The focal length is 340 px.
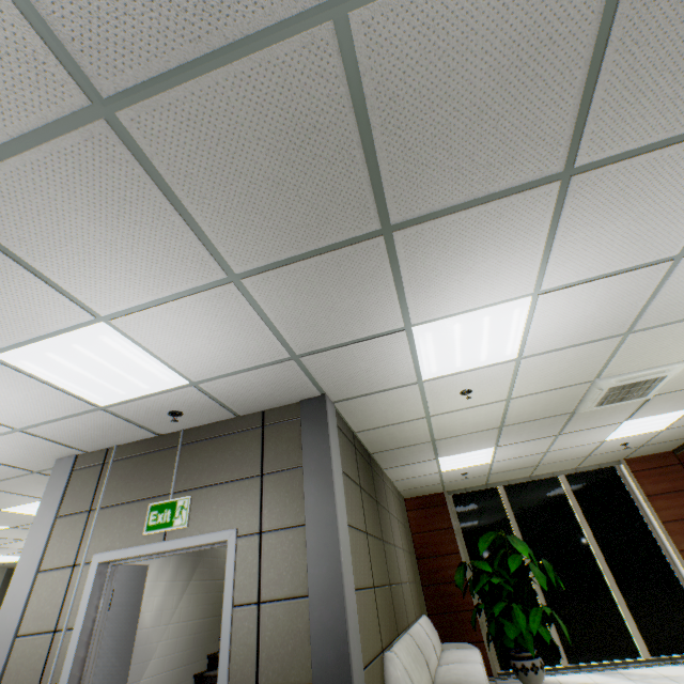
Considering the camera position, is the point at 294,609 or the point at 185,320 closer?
the point at 185,320

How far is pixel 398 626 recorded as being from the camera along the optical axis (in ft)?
13.7

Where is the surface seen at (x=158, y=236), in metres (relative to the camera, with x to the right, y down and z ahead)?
(-1.01, -0.58, 1.88)

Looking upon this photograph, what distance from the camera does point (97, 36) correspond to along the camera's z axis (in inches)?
47.9

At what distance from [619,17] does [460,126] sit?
25.5 inches

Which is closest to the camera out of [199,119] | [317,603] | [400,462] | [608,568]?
[199,119]

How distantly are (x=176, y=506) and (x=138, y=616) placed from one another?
49.9 inches

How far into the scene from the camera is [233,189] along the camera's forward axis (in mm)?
1718

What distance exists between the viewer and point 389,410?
13.5 ft

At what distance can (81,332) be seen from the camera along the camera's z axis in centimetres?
243

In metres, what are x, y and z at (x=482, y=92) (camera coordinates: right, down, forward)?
(0.61, -1.09, 1.49)

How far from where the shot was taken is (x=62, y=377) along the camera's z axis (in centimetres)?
284

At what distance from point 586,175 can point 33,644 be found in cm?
560

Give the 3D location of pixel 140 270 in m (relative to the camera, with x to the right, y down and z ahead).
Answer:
(-1.21, -0.43, 2.05)

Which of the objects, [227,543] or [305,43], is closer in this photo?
[305,43]

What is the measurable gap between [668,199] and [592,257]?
1.56ft

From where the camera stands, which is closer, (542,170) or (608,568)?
(542,170)

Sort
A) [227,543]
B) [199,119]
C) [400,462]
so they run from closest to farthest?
[199,119], [227,543], [400,462]

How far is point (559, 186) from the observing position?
193 cm

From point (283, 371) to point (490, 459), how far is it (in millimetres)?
5035

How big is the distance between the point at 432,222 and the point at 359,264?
1.65ft

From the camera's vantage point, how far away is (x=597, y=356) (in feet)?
11.8

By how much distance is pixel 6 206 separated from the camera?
166 cm
